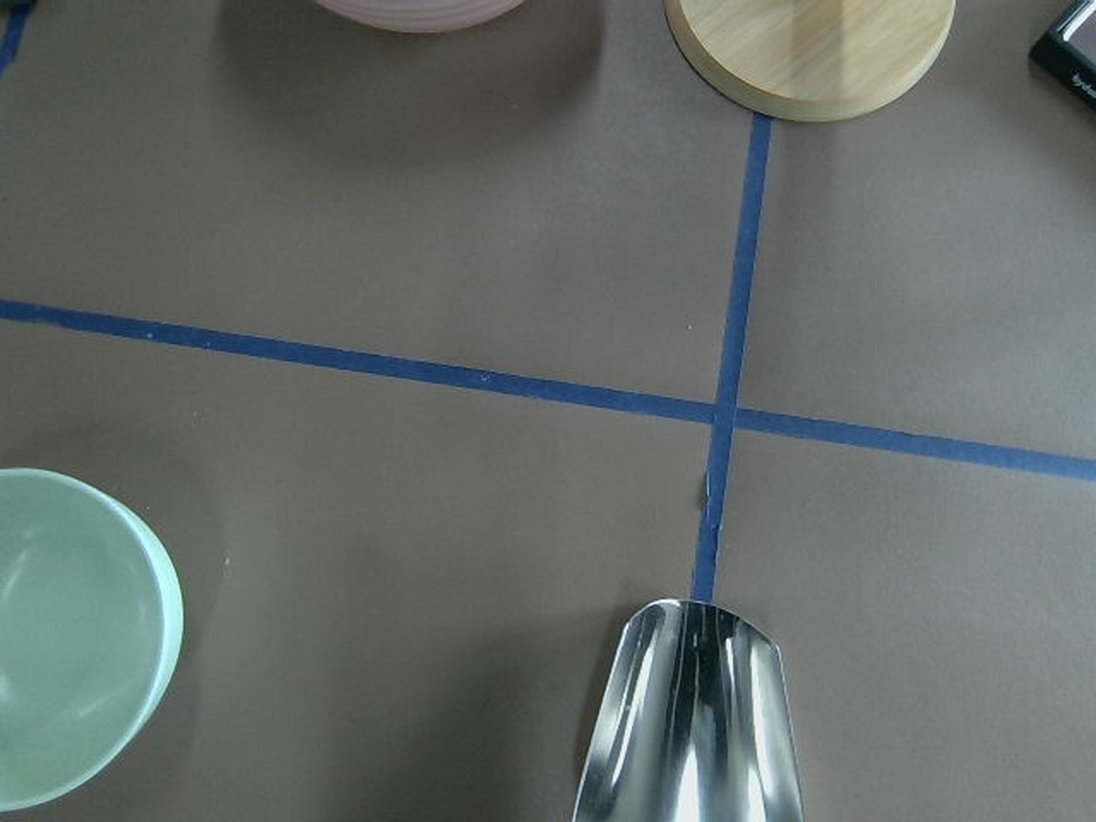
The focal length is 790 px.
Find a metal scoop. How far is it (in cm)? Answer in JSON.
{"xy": [690, 745], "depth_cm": 34.3}
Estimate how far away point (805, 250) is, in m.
0.40
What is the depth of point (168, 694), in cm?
37.1
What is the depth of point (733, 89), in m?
0.41
